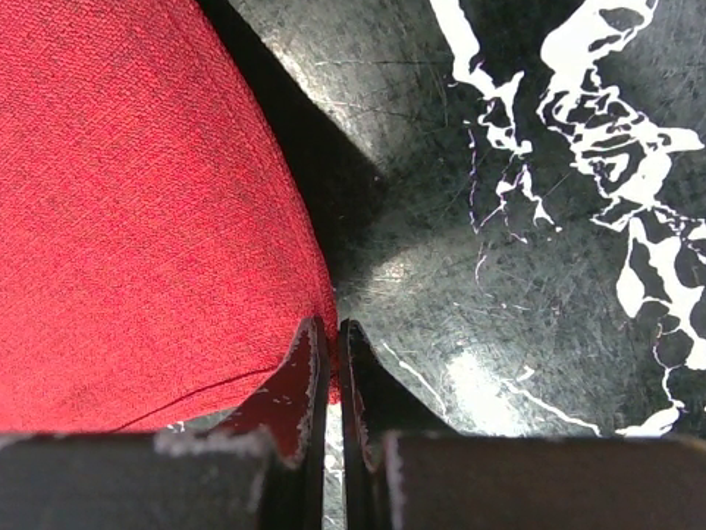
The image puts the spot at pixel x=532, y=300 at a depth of 15.8 centimetres.
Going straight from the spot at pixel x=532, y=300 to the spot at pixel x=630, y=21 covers 7.3 centimetres.
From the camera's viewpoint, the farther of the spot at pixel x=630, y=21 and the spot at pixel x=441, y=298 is the spot at pixel x=441, y=298.
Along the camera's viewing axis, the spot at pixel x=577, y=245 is 14.6 centimetres out.
